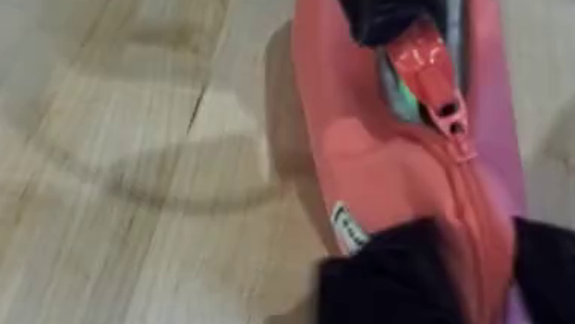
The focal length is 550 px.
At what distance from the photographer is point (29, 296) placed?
9.50 inches

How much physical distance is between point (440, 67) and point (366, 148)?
4.1 cm

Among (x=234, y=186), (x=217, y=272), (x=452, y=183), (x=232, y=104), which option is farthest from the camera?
(x=232, y=104)

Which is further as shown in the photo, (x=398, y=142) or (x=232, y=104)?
(x=232, y=104)

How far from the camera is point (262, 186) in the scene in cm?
27.8

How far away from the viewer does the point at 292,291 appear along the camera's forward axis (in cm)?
25.3

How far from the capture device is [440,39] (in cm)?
19.6

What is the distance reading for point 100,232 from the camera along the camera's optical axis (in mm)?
257

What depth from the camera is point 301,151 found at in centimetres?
29.0

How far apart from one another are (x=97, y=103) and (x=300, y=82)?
0.114 metres

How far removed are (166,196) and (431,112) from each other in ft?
0.449

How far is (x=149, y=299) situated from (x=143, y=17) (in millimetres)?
160

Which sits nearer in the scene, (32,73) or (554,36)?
(32,73)

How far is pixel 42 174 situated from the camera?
0.881 feet

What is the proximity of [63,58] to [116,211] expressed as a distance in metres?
0.093

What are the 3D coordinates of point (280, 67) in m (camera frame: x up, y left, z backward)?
(0.053, 0.003, -0.315)

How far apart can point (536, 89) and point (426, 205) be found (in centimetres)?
18.4

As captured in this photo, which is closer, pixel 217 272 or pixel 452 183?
pixel 452 183

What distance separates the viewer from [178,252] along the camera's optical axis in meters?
0.257

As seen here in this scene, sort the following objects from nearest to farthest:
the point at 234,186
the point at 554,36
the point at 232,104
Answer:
1. the point at 234,186
2. the point at 232,104
3. the point at 554,36

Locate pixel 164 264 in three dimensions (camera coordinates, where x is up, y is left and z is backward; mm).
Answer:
(-47, 55, -253)

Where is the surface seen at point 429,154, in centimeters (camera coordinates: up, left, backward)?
(0.3, -5.2, -19.5)

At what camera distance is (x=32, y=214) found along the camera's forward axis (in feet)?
0.848
